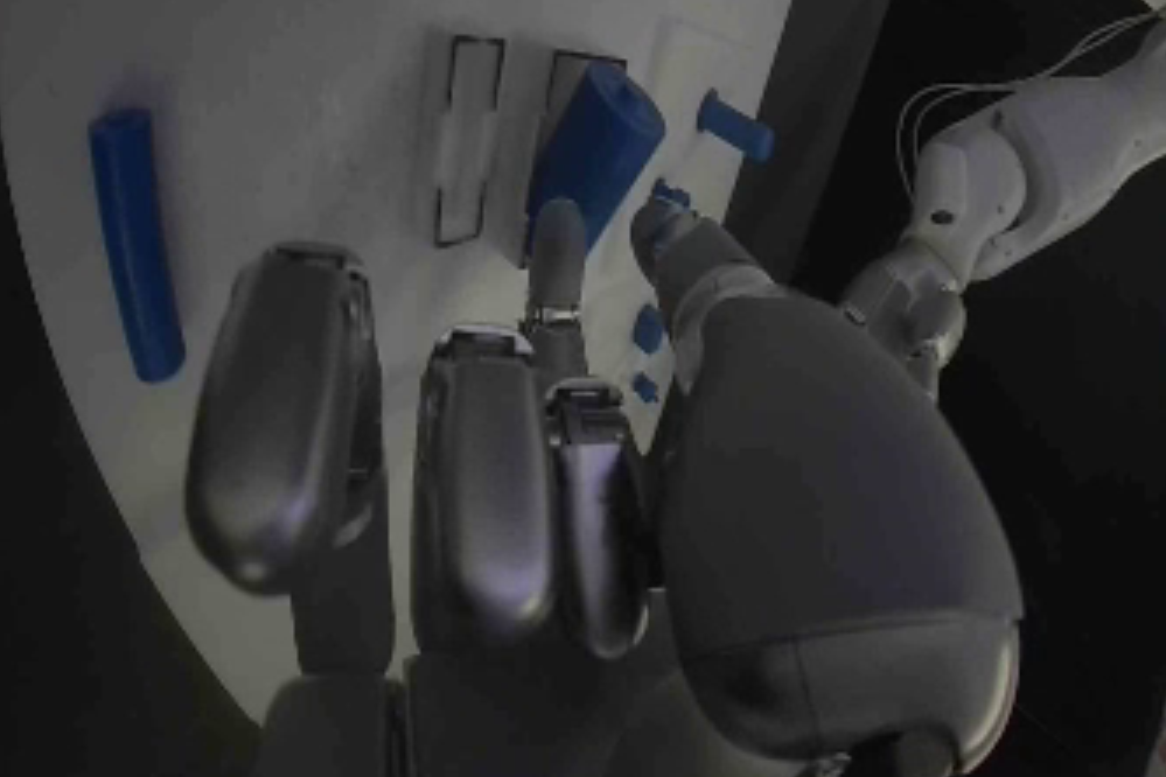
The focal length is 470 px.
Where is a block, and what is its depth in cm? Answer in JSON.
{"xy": [586, 134], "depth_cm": 15.0}
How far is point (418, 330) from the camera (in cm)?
16.7
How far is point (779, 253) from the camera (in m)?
0.589
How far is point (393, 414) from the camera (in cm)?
15.9
